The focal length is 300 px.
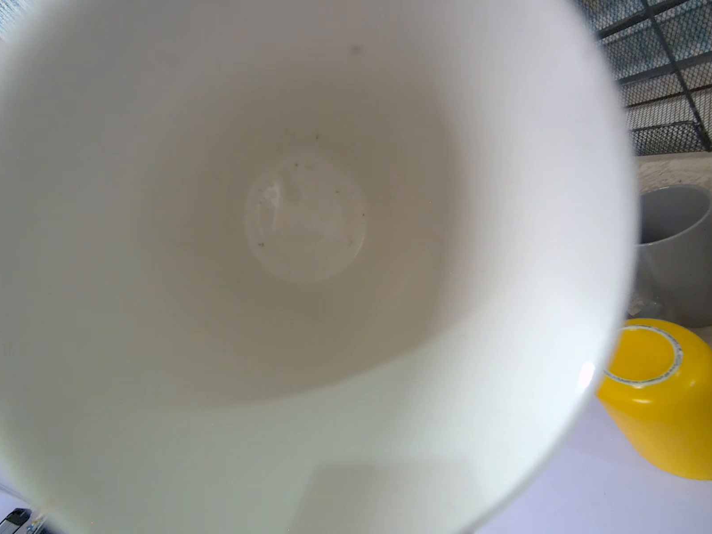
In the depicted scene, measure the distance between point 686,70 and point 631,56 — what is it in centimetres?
7.3

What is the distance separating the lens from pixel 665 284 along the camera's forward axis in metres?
0.287

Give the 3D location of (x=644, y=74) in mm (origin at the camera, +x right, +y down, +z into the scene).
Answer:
(445, -278, 457)

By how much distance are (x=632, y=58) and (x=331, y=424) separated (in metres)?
0.664

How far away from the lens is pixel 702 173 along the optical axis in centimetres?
41.3

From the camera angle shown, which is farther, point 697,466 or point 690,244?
point 690,244

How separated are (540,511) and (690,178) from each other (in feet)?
1.536

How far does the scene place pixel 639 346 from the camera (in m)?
0.233

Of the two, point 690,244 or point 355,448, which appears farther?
point 690,244

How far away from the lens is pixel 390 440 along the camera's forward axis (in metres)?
0.079

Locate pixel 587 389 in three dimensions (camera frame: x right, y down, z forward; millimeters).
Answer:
(47, 23, 61)

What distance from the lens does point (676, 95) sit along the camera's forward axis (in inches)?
17.19

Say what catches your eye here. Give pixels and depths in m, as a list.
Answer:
- gray mug [683, 258]: 0.266 m
- yellow mug [674, 406]: 0.202 m

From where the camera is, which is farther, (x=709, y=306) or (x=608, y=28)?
(x=608, y=28)

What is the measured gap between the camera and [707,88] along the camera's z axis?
39.8cm

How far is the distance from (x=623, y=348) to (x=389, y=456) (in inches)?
10.44

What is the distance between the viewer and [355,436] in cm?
8.3

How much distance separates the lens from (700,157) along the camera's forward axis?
43.4 cm
